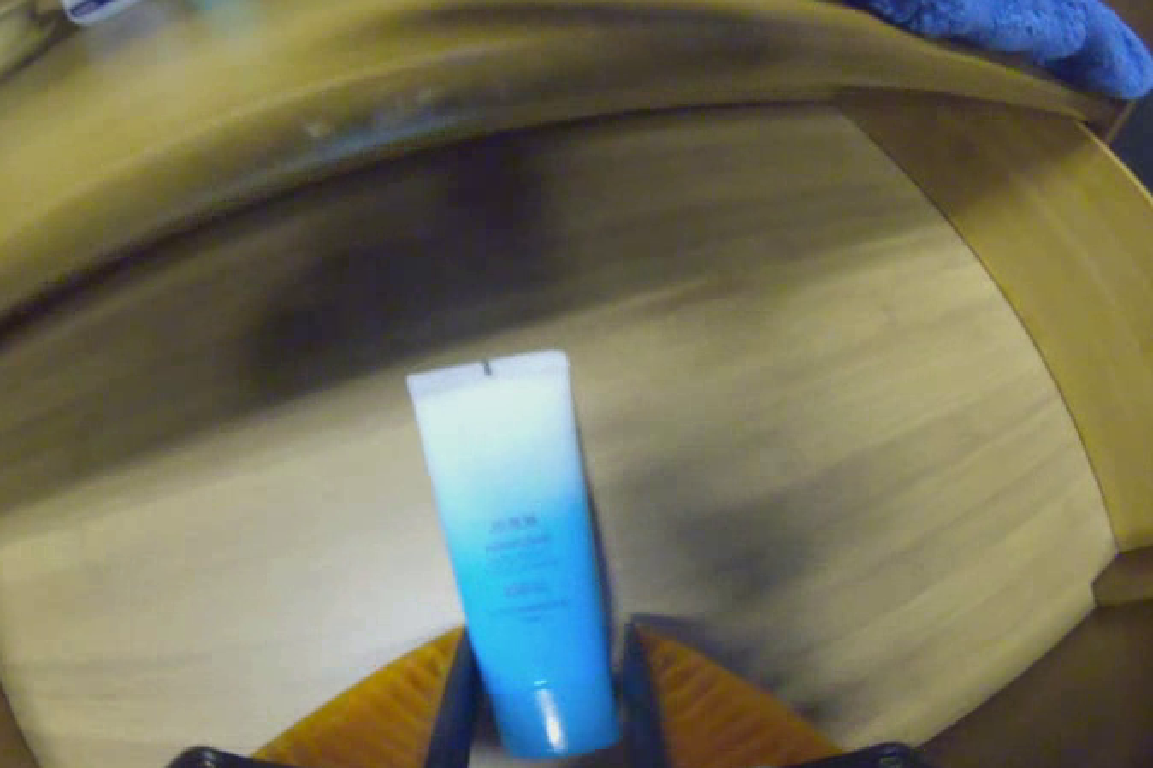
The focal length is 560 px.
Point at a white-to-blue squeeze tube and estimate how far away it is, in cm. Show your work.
Location: (515, 527)
Edge pixels: (451, 573), (599, 546)
Size in pixels = √((599 − 451)² + (573 − 546)²) = 150 px
Actual size ≈ 3.6 cm
Distance from the camera = focal length × actual size / size in pixels = 560 × 3.6 / 150 = 13.4 cm
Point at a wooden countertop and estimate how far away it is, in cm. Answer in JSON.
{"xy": [404, 48], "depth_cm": 5.9}
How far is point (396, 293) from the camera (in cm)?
18.3
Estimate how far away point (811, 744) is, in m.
0.081
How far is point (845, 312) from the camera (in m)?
0.182
